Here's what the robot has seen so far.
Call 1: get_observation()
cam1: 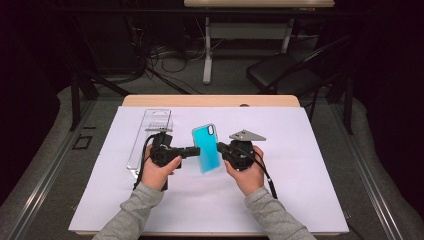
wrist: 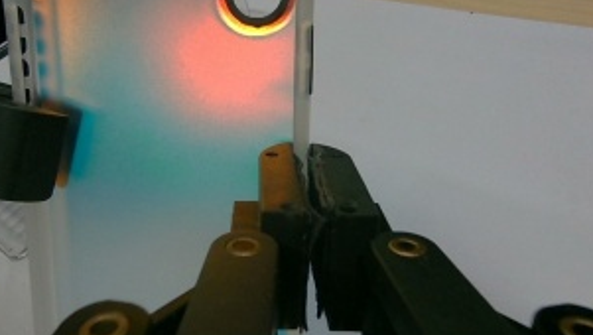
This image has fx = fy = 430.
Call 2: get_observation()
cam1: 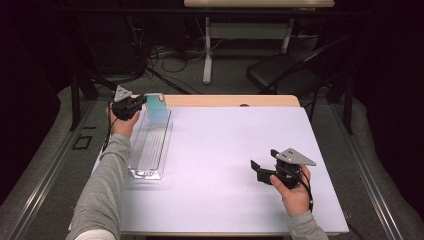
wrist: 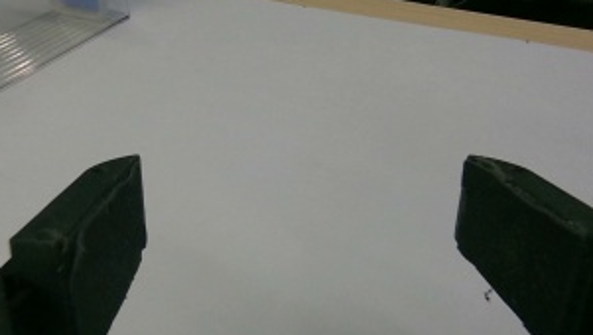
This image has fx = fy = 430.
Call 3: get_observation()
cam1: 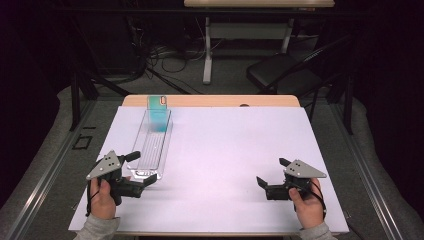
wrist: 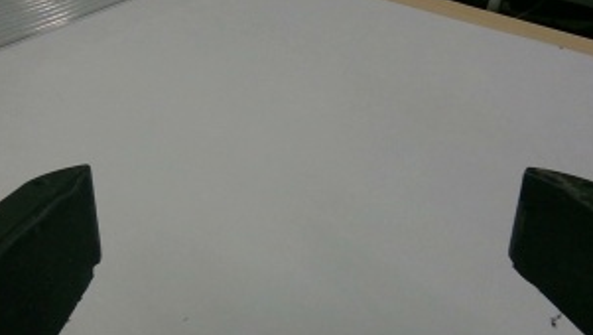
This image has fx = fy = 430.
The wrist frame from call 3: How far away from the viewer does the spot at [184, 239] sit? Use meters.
0.211
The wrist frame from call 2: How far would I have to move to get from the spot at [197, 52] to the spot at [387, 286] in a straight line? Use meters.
0.258
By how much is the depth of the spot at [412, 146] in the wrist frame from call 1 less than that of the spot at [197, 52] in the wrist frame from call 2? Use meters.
0.098
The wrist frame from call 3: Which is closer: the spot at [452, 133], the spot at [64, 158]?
spot at [64, 158]
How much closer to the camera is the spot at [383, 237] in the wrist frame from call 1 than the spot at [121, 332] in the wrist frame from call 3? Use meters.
0.098
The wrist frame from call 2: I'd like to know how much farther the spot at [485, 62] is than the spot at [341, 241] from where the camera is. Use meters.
0.116
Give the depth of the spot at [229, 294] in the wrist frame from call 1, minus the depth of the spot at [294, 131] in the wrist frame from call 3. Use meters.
-0.215
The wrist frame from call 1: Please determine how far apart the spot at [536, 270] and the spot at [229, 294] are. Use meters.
0.193
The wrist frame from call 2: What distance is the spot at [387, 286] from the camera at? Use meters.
0.203
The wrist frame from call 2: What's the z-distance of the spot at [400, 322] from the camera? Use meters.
0.191
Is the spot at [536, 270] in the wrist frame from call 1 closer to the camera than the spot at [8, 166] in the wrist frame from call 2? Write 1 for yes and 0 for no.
1
